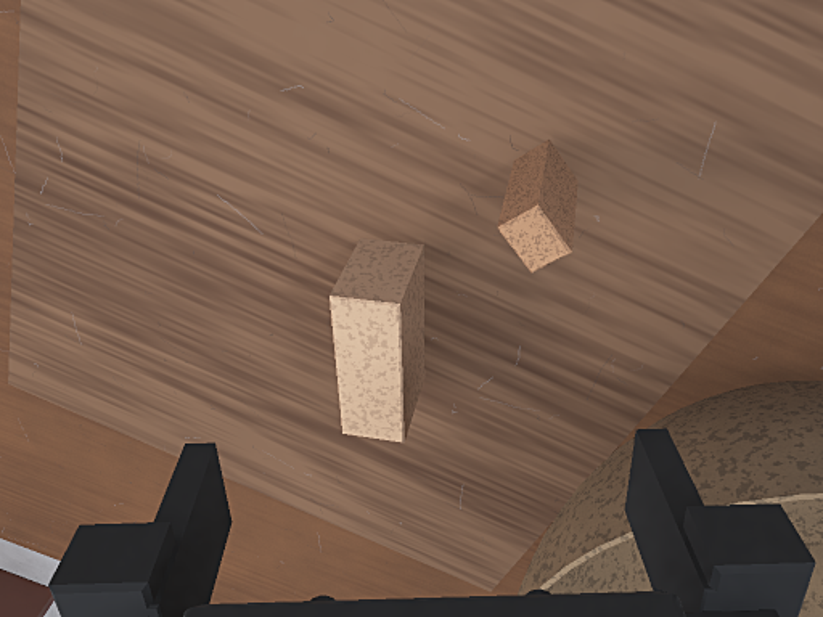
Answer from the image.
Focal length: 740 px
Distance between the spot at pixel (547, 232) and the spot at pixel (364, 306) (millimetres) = 75 millimeters
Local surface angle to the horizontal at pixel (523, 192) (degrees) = 90 deg
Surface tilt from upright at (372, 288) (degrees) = 0 deg
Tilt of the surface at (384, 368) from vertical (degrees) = 90 deg
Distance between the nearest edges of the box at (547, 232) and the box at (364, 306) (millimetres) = 50 millimeters
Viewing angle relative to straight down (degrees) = 38 deg
